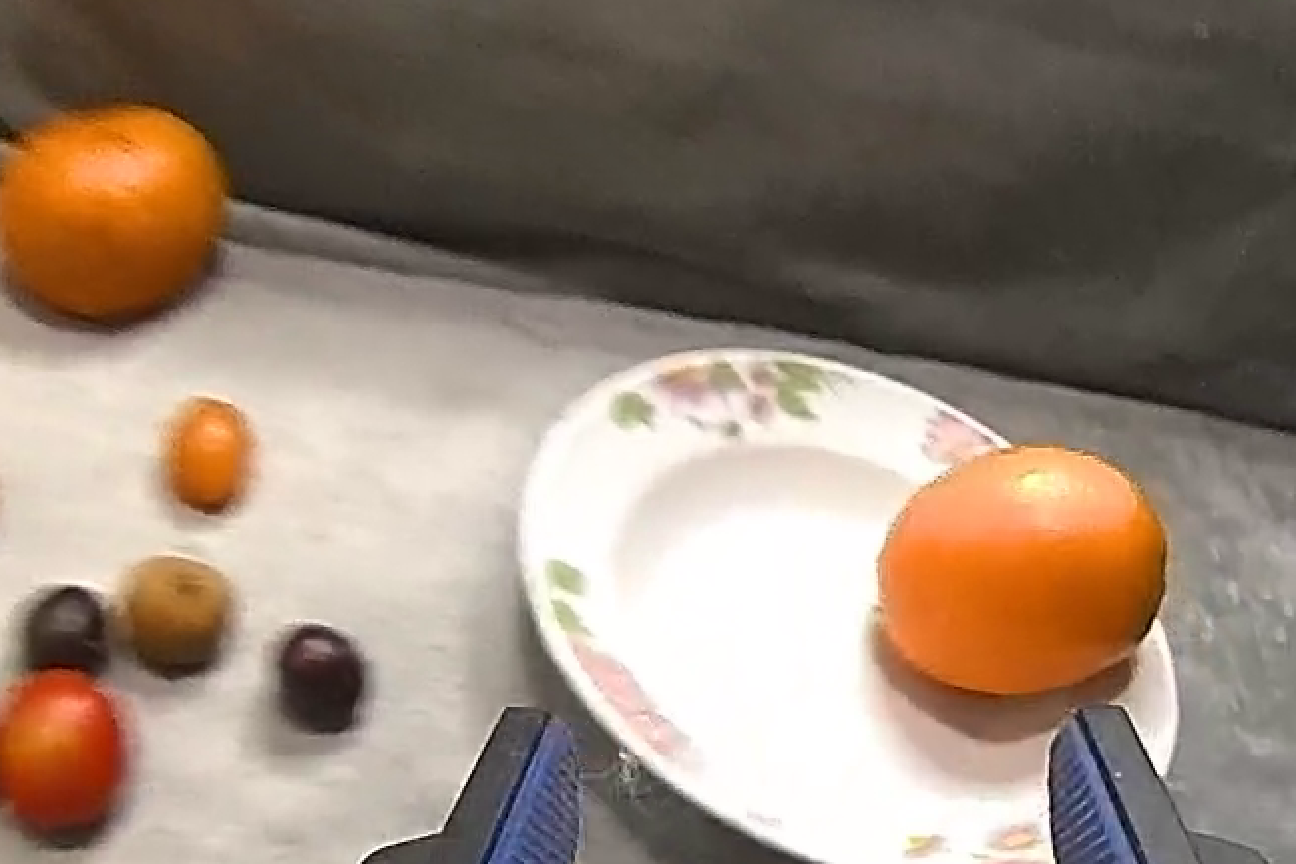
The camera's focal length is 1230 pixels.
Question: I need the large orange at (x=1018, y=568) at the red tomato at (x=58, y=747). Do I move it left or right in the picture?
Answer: left

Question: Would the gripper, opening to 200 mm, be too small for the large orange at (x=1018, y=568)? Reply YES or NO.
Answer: NO

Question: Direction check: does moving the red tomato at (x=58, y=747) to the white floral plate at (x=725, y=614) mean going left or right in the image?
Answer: right

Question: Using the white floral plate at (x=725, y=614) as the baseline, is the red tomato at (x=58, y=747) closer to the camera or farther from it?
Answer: closer

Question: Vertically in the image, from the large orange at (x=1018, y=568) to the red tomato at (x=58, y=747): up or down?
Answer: down

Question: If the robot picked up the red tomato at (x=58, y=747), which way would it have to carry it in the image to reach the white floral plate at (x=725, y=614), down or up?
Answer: up

